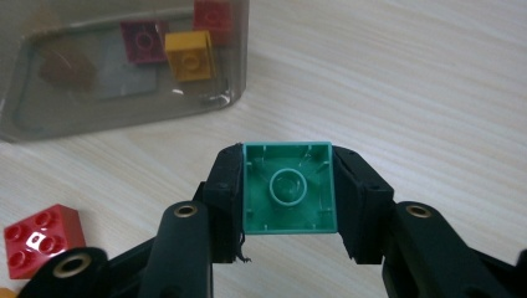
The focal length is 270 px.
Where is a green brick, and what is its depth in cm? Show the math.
Position in the image: (288, 188)
Endpoints: (290, 143), (290, 232)
Size in the image = 232 − 143 = 89 px
True size ≈ 3.0 cm
Depth = focal length × true size / size in the image = 270 × 3.0 / 89 = 9.1 cm
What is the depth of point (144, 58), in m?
0.226
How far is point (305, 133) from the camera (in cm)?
20.9
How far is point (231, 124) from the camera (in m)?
0.212
